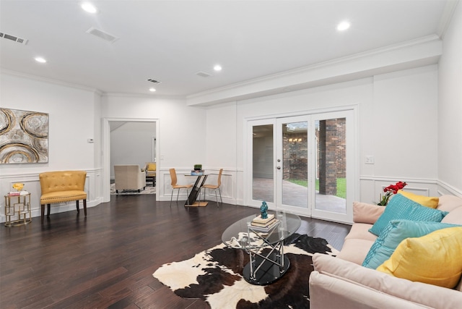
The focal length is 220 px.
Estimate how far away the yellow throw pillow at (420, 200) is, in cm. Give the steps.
Edge pixels: (397, 192), (439, 200)
Actual size ~ 39.4 cm
Apparent size = sqrt((439 - 397)**2 + (200 - 192)**2) = 43 px
Depth = focal length * actual size / apparent size = 220 * 39.4 / 43 = 201.6 cm
